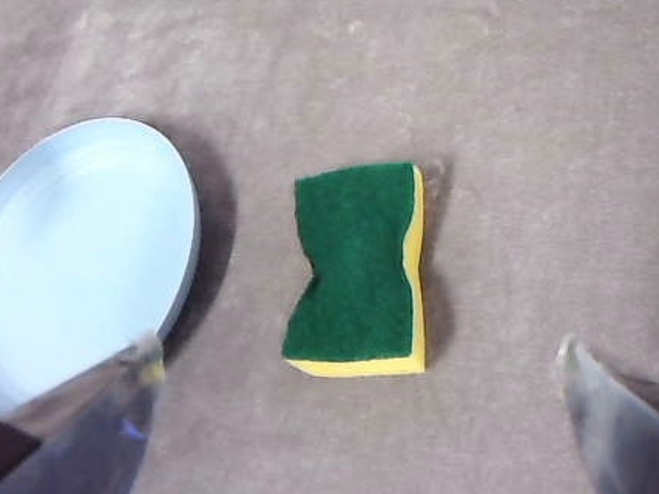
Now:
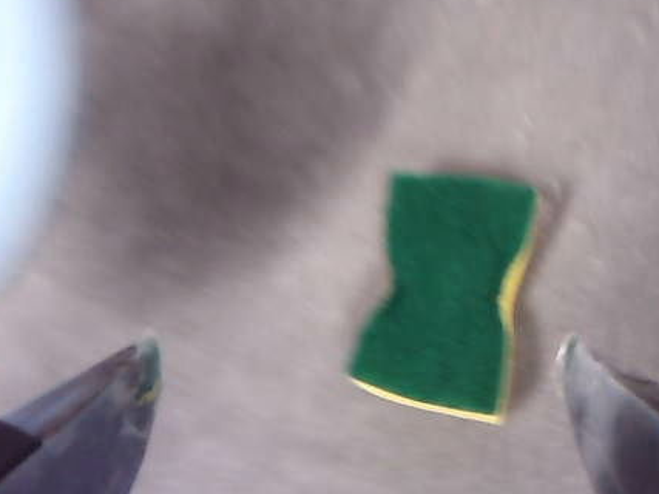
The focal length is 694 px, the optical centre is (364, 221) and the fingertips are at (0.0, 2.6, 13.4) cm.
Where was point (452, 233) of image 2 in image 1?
[350, 214]
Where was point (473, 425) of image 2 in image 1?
[401, 379]
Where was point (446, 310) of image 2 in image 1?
[355, 278]
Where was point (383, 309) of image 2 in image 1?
[304, 295]
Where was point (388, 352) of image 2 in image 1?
[312, 328]
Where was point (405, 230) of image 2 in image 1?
[310, 223]
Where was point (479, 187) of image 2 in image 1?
[365, 171]
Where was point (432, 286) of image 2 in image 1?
[340, 262]
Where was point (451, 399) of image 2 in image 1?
[370, 350]
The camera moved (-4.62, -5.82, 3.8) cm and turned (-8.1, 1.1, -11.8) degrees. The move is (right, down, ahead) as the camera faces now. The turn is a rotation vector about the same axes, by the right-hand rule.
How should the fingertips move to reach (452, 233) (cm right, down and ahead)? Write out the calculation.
Same point in image 1: (350, 214)
Lens distortion: small
With the camera's turn undone = (350, 214) rotated by (8.1, -1.1, 11.8) degrees = (348, 112)
Shift in y = 112 − 233 = -121 px
Pixels from centre = 112 − 221 = -109 px
Depth = (focal length × move down − pixels from centre × move ahead) ÷ shift = (694 × (-5.82) − (-109) × 3.8) ÷ (-121) = (-4039.08 − (-414.2)) ÷ (-121) = -3624.88 ÷ (-121) = 30.0 cm
Right of the camera = (x − centre x) × depth ÷ focal length = (452 − 364) × 30.0 ÷ 694 = 3.8 cm
Down from the camera = (y − centre y) × depth ÷ focal length = (233 − 221) × 30.0 ÷ 694 = 0.5 cm
From the fingertips = (right, down, depth) − fingertips = (3.8, 0.5, 30.0) − (0.0, 2.6, 13.4) = (3.8, -2.1, 16.6) cm
Between the fingers? no
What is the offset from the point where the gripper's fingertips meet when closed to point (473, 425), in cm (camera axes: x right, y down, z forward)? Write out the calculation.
Same point in image 1: (401, 379)
Lens distortion: small
With the camera's turn undone = (401, 379) rotated by (8.1, -1.1, 11.8) degrees = (365, 282)
Shift in y = 282 − 425 = -143 px
Pixels from centre = 282 − 221 = 61 px
Depth = (focal length × move down − pixels from centre × move ahead) ÷ shift = (694 × (-5.82) − 61 × 3.8) ÷ (-143) = (-4039.08 − 231.8) ÷ (-143) = -4270.88 ÷ (-143) = 29.9 cm
Right of the camera = (x − centre x) × depth ÷ focal length = (473 − 364) × 29.9 ÷ 694 = 4.7 cm
Down from the camera = (y − centre y) × depth ÷ focal length = (425 − 221) × 29.9 ÷ 694 = 8.8 cm
From the fingertips = (right, down, depth) − fingertips = (4.7, 8.8, 29.9) − (0.0, 2.6, 13.4) = (4.7, 6.2, 16.5) cm
Between the fingers? no
